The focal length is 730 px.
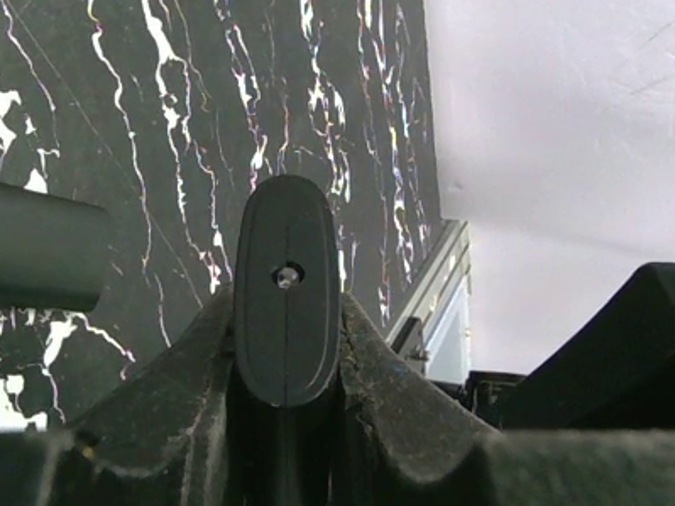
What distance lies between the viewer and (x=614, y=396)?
0.168 metres

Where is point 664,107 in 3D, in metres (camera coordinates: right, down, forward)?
(0.302, -0.135, 0.684)

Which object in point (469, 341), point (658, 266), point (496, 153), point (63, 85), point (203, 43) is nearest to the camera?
point (658, 266)

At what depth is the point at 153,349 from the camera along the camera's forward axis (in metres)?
0.318

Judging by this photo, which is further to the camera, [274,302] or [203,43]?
[203,43]

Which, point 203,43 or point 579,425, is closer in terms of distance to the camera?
point 579,425

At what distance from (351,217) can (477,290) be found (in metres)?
0.371

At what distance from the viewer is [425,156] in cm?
68.6

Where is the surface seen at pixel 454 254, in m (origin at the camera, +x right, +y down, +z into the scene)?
(0.124, 0.001, 0.792)

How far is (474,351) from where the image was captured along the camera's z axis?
899 mm

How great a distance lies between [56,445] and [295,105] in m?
0.407

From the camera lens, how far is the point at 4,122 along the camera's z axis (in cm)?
23.3

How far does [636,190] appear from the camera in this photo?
0.730 m

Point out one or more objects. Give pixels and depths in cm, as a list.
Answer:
- black remote (285, 290): 9.8 cm

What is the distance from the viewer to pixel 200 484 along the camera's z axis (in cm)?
6.5

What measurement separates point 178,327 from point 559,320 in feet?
1.951

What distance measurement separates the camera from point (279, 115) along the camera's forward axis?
41.4 centimetres

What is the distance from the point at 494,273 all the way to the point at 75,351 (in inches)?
24.68
